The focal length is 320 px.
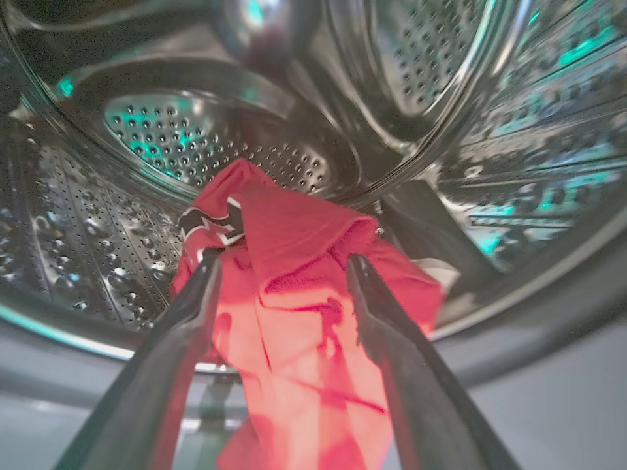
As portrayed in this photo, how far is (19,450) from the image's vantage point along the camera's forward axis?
0.354 feet

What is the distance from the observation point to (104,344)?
6.41 inches

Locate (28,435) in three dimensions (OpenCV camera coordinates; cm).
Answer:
(-10.9, 7.7, 11.3)

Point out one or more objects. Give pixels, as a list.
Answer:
- washing machine (171, 138)

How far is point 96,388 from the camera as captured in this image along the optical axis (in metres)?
0.14

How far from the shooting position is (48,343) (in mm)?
144

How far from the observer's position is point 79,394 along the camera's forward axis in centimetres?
13.8

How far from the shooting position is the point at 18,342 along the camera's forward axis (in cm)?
13.3

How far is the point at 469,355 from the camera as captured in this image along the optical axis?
0.15 m

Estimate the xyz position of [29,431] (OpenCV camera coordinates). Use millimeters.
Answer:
(-110, 76, 114)

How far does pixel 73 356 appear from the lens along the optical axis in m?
0.15
